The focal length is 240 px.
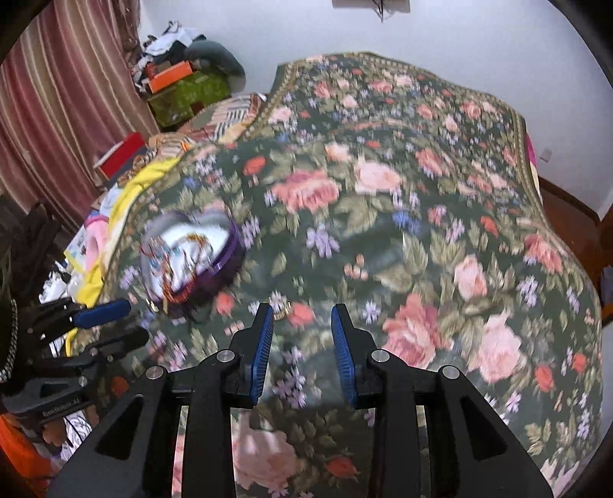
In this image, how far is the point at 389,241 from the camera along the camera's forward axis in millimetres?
181

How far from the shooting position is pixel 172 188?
11.01 inches

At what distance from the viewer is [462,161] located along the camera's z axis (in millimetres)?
378

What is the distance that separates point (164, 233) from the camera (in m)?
0.21

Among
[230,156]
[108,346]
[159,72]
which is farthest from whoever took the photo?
[159,72]

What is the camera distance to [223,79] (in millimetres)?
1312

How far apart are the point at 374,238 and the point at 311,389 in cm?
12.4

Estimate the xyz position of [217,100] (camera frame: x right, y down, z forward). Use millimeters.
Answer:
(-575, -1077, 1342)

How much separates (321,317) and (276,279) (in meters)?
0.05

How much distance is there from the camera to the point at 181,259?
0.19m

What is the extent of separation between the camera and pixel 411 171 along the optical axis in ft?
0.80

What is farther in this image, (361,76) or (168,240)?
(361,76)

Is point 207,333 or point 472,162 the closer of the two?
point 207,333

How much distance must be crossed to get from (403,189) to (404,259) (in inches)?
3.17

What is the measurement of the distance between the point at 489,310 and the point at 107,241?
0.52 meters

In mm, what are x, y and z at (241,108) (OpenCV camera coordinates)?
(-248, -622, 865)

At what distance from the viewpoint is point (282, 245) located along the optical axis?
201 millimetres

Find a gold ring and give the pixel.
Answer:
[281, 305]
